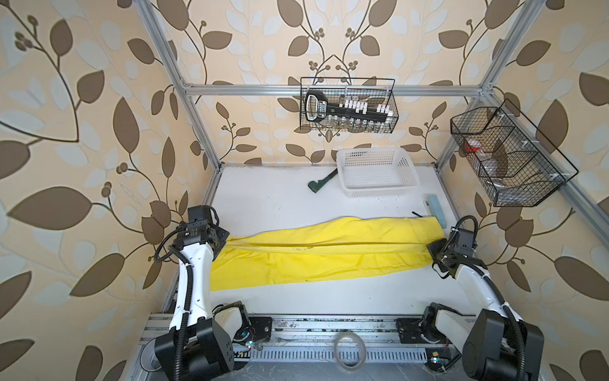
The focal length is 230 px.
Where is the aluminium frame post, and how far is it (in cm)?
(530, 8), 71.9 cm
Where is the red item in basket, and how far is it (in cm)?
(467, 147), 83.6 cm
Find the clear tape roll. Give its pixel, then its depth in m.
(363, 349), 0.686 m
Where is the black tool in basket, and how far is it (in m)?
(318, 108), 0.866 m
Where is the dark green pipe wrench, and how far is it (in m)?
(314, 186), 1.131 m
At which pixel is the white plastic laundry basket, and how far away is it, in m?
(375, 171), 1.207 m
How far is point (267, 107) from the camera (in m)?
1.011
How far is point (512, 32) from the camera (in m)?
0.780
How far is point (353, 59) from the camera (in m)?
0.865
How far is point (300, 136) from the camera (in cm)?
112.9
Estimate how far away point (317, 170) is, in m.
1.228
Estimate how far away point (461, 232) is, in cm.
67.8
